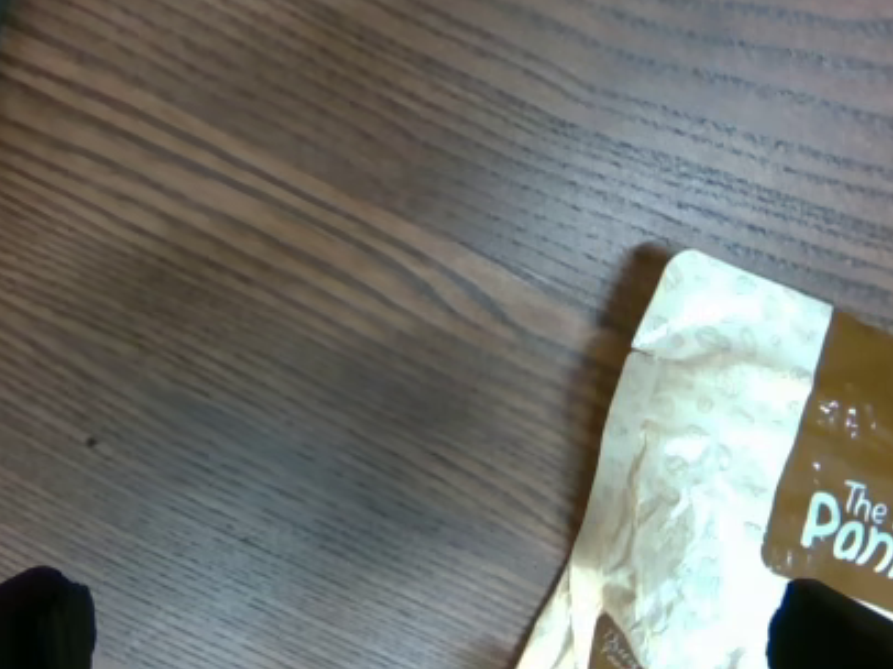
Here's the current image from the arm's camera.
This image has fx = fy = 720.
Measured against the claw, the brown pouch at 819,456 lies right.
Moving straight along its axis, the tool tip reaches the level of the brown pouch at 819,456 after 7.4 cm.
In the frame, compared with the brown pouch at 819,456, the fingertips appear lower.
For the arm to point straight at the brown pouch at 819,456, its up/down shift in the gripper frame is 2.5 cm down.
